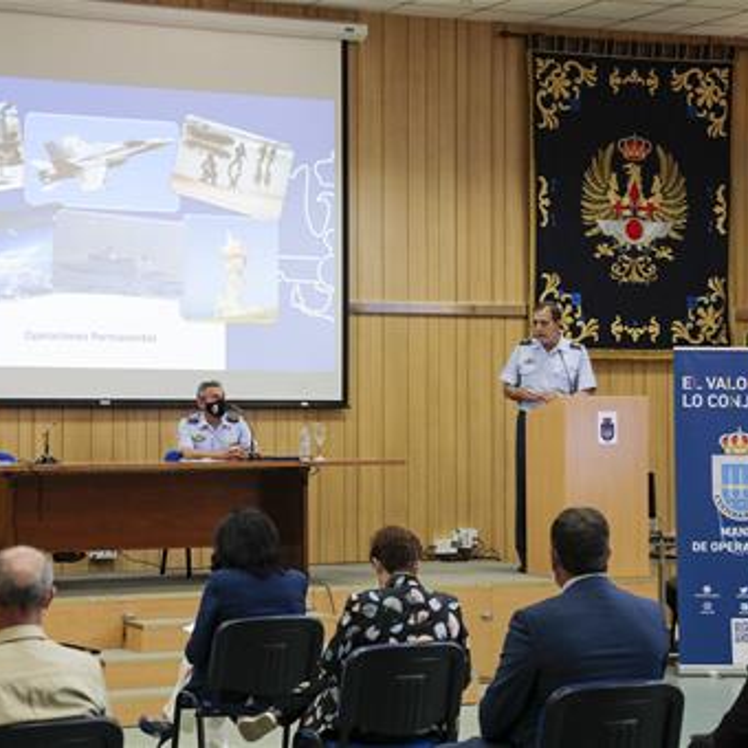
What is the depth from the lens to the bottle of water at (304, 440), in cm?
950.8
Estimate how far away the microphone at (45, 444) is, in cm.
987.5
